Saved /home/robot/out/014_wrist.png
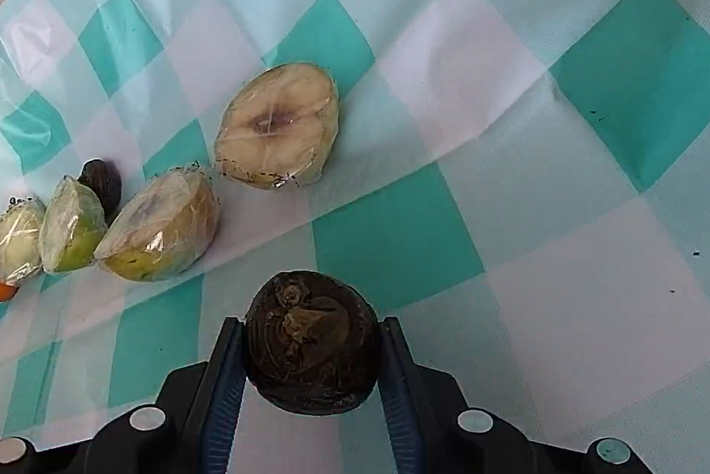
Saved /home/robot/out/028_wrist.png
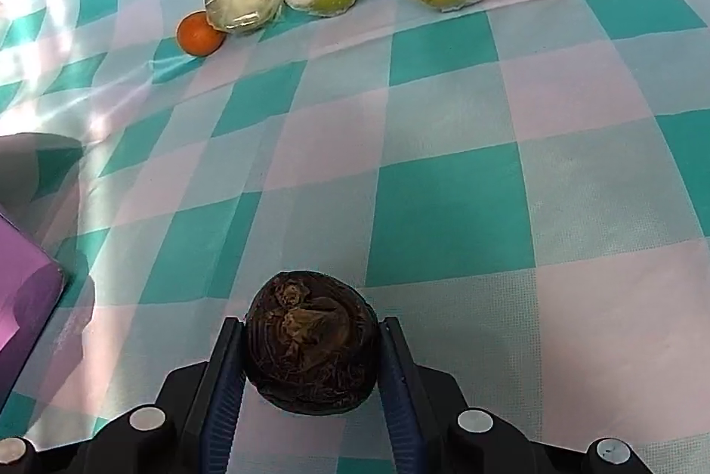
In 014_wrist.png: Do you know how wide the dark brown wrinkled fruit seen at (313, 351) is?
3.4 cm.
